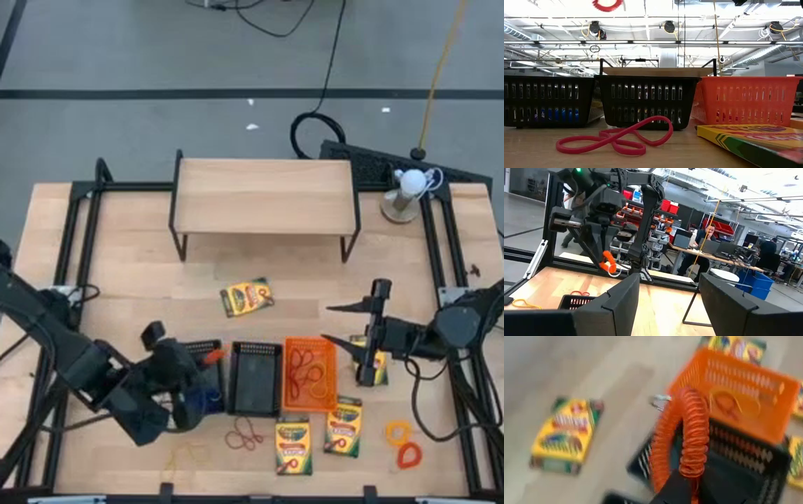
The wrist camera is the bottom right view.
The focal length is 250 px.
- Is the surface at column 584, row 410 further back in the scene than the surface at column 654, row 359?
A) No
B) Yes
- A
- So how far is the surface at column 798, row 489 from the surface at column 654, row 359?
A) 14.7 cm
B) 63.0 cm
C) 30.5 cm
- C
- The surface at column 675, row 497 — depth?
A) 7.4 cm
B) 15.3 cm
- A
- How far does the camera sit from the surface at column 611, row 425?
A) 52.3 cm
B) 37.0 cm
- B
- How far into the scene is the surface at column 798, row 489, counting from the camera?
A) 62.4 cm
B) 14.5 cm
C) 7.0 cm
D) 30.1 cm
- D
